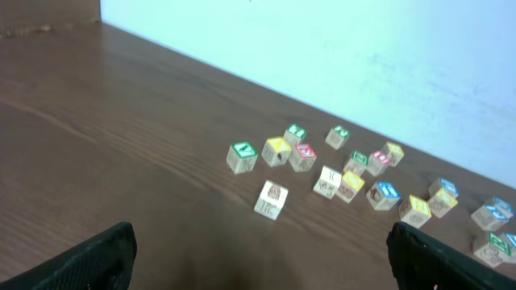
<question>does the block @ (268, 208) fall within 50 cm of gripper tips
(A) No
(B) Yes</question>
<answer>(B) Yes</answer>
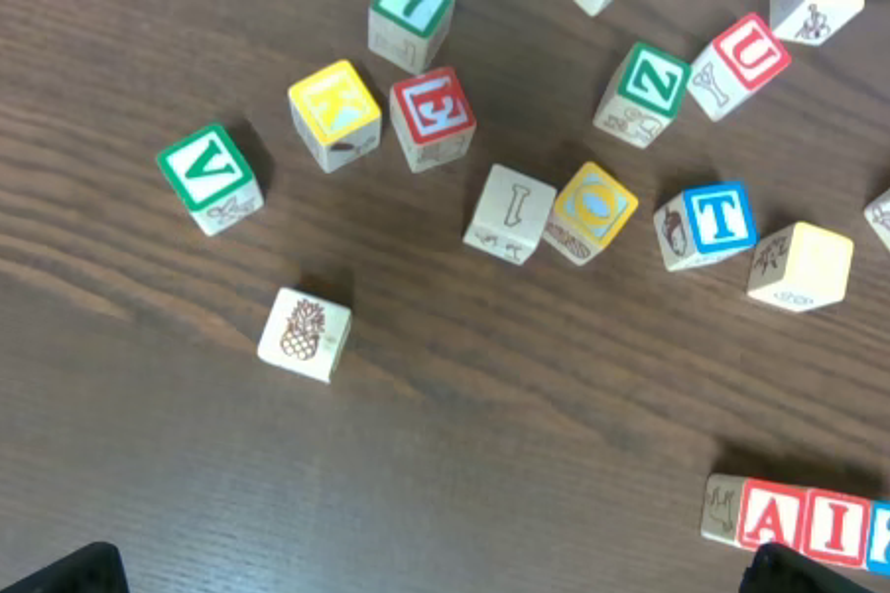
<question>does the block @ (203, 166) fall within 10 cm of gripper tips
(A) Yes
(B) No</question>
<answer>(B) No</answer>
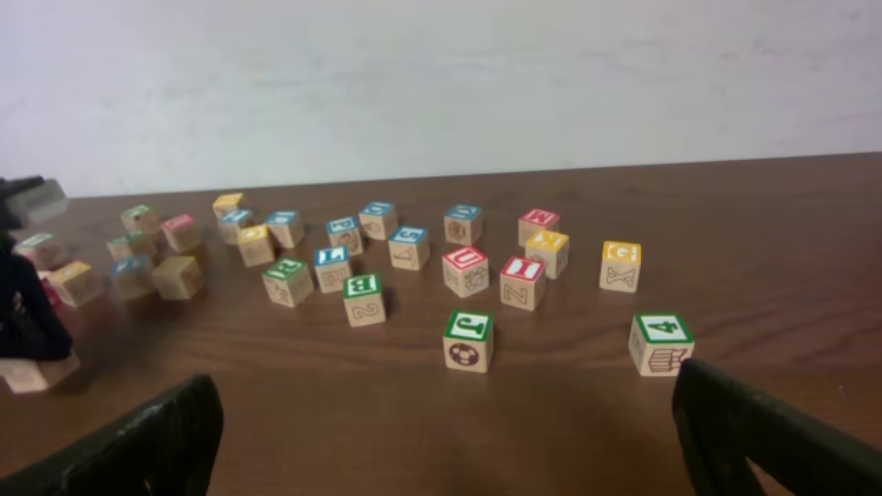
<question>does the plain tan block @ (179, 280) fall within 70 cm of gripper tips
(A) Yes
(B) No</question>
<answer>(A) Yes</answer>
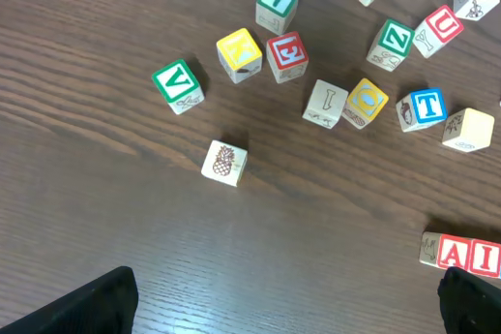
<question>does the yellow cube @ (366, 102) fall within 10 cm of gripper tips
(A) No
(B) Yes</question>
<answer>(A) No</answer>
